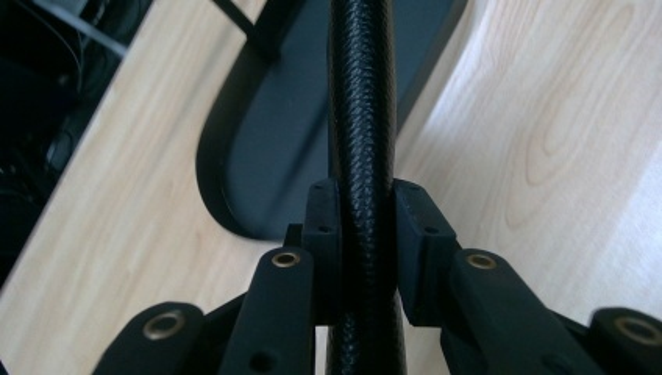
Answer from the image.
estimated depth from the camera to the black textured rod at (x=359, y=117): 10 centimeters
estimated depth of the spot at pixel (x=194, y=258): 30 centimeters
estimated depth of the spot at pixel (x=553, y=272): 20 centimeters
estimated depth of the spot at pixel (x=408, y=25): 26 centimeters
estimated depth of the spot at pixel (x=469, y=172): 23 centimeters
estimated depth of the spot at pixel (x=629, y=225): 19 centimeters
